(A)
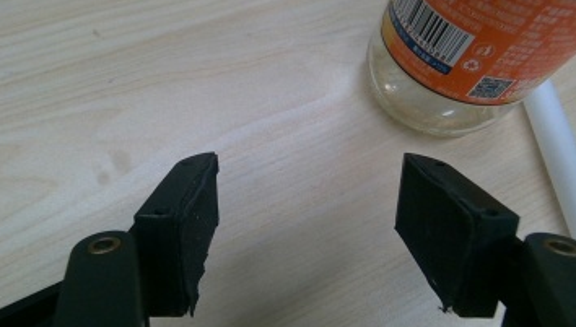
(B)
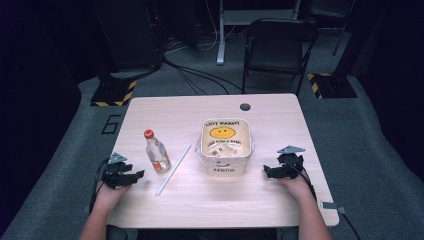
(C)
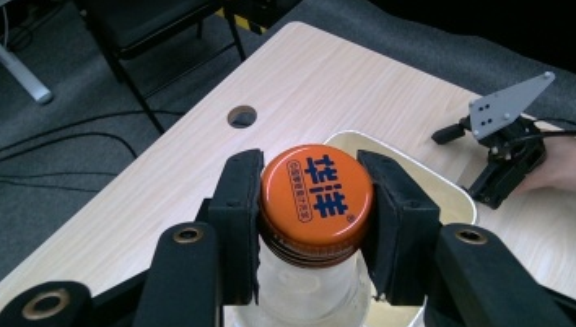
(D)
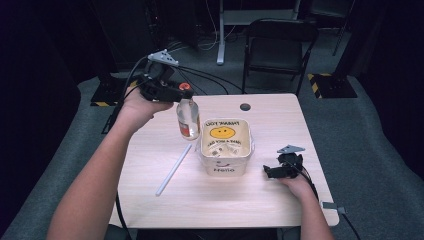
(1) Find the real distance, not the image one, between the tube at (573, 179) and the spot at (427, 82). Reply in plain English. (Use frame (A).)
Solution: 75 millimetres
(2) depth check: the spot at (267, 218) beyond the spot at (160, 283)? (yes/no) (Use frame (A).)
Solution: yes
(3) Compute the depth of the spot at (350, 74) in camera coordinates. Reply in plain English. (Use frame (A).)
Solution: Looks like 161 millimetres.
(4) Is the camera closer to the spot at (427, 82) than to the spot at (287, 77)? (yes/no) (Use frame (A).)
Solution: yes
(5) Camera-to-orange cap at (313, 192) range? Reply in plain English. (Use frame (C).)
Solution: The camera is 87 millimetres from the orange cap at (313, 192).
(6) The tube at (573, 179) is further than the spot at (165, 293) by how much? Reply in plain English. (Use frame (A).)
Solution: The tube at (573, 179) sits 67 millimetres further back.
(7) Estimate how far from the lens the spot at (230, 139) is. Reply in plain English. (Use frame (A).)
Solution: About 143 millimetres from the camera.
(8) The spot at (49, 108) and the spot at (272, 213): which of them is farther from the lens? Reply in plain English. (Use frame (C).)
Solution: The spot at (49, 108) is further.
